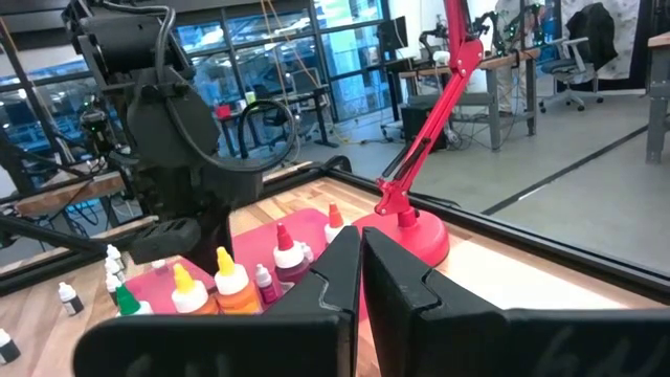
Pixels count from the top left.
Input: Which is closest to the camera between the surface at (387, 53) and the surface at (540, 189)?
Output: the surface at (540, 189)
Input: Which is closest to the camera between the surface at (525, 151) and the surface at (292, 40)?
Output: the surface at (525, 151)
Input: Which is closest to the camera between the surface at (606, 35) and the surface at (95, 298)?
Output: the surface at (95, 298)
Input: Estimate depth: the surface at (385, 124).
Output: 452 centimetres
